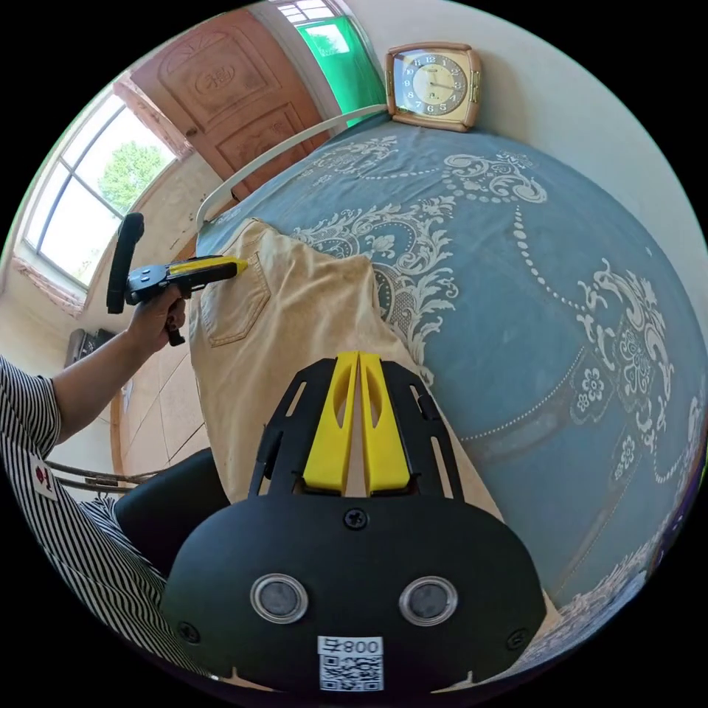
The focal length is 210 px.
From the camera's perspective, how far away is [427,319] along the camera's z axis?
11.46 inches

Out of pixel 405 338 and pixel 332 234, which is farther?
pixel 332 234

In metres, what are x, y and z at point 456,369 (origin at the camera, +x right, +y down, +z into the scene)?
(0.134, 0.009, 0.257)

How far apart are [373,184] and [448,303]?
0.43m

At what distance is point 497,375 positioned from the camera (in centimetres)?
23.8

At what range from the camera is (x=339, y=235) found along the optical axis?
0.40 metres

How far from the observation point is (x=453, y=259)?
305 mm

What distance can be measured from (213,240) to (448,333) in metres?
0.88

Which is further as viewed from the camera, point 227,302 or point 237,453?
point 227,302

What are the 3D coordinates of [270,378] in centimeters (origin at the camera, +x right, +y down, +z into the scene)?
(-13.2, 2.4, 30.6)

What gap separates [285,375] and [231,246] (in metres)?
0.46

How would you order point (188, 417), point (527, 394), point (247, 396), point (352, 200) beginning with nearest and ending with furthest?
point (527, 394), point (247, 396), point (352, 200), point (188, 417)

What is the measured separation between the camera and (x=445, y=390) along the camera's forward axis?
25.4cm

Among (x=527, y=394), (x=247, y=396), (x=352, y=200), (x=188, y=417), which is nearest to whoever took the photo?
(x=527, y=394)

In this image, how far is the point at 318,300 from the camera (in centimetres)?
31.4

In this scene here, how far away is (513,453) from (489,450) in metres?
0.04

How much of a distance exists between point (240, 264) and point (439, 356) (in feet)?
1.45

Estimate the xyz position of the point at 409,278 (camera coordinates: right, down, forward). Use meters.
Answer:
(0.089, -0.139, 0.320)

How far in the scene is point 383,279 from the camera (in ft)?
1.10

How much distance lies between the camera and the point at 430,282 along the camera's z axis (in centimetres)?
30.7

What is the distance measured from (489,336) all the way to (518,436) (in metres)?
0.14

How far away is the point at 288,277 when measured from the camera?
0.34 m

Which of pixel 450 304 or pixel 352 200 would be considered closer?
pixel 450 304
